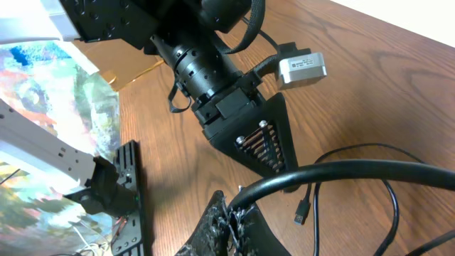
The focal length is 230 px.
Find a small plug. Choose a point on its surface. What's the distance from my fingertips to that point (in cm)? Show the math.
Where the fingertips would meet: pixel (224, 211), depth ≈ 9.5 cm
Small plug: pixel (302, 212), depth ≈ 39.1 cm
Forward = object depth - fingertip depth = 39.1 - 9.5 = 29.6 cm
Right of the fingertips ≈ 13.1 cm
Down from the fingertips ≈ 11.0 cm
Straight-line distance = √(forward² + right² + down²) = √(29.6² + 13.1² + 11.0²) = 34.2 cm
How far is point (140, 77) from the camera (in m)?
0.908
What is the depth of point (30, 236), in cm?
130.5
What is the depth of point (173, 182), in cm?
53.8
